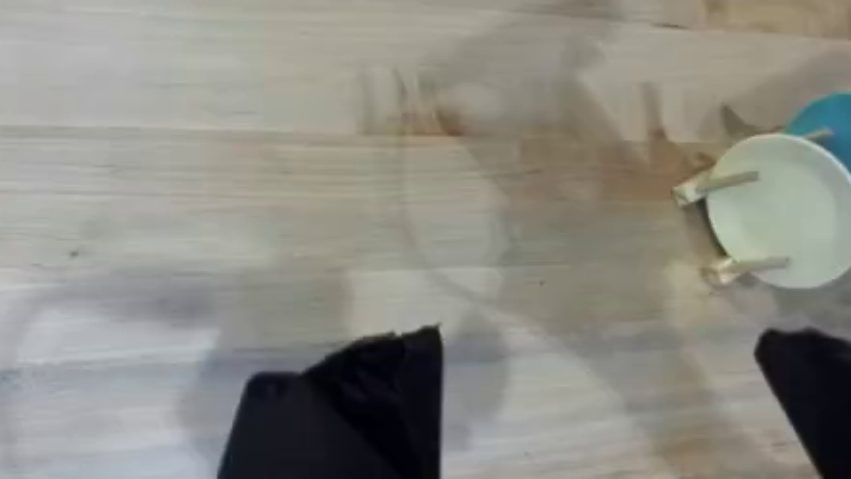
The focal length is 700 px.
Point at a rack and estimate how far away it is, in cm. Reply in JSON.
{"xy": [717, 229], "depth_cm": 53.9}
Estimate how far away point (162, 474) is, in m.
0.425
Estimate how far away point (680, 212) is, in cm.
54.4
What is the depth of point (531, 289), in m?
0.504
